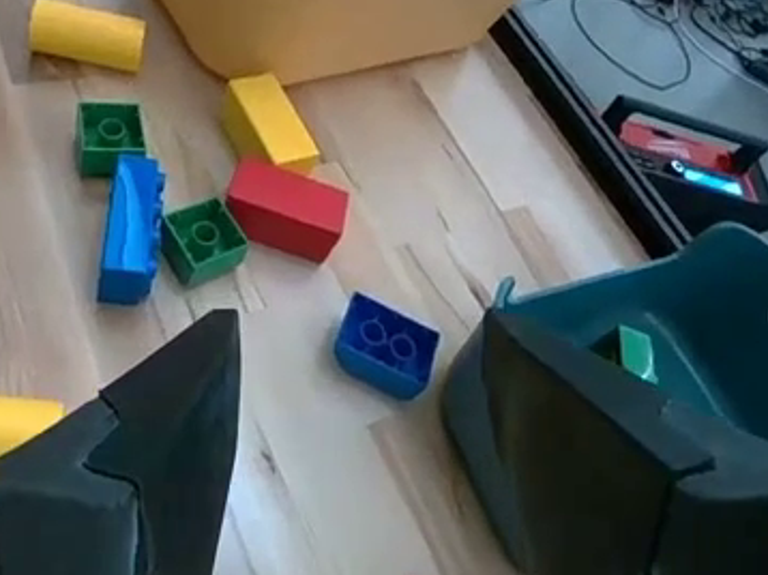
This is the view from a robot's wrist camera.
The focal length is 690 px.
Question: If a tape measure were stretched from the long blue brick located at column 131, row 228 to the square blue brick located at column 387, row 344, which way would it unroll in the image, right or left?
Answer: Right

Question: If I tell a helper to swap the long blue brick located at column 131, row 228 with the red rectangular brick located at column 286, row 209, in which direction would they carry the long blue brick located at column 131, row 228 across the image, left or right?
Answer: Right

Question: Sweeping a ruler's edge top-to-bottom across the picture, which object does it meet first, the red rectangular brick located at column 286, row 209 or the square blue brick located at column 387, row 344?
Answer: The red rectangular brick

